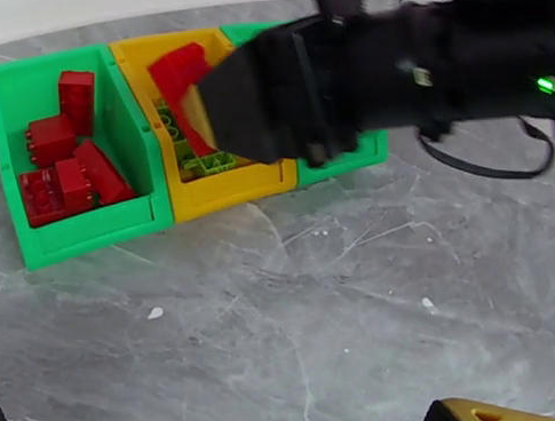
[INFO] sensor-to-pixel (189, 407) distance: 31.9 cm
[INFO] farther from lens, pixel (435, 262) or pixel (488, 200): Pixel (488, 200)
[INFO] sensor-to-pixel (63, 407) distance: 29.0 cm
